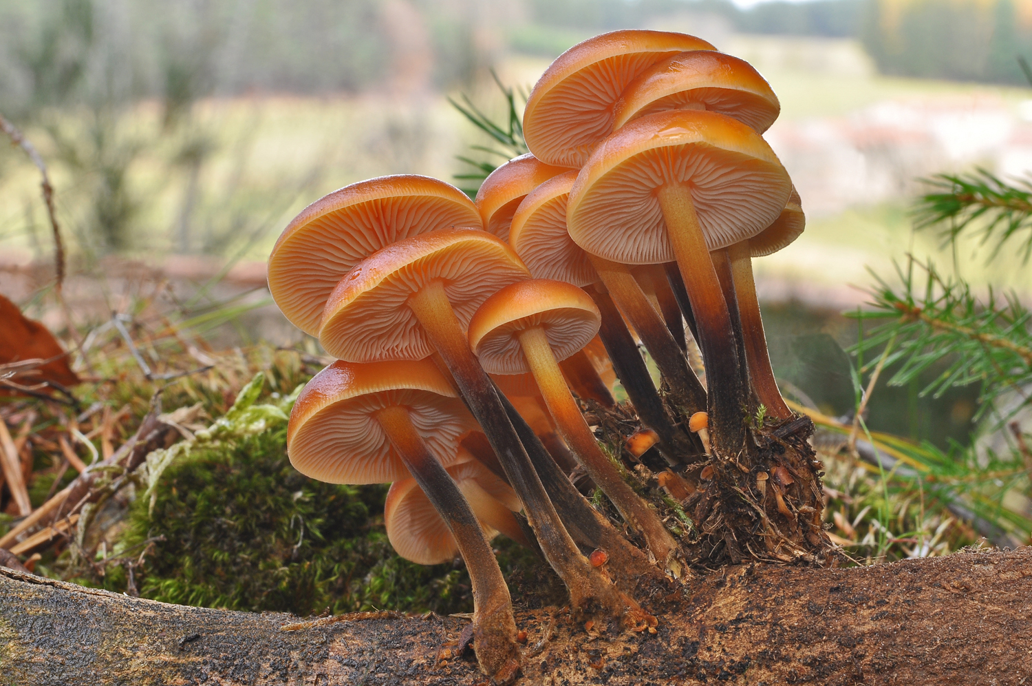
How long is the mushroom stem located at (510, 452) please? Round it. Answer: 0.07 m
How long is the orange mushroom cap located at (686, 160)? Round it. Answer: 0.04 m
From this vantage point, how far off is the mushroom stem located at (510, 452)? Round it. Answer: 0.14 m
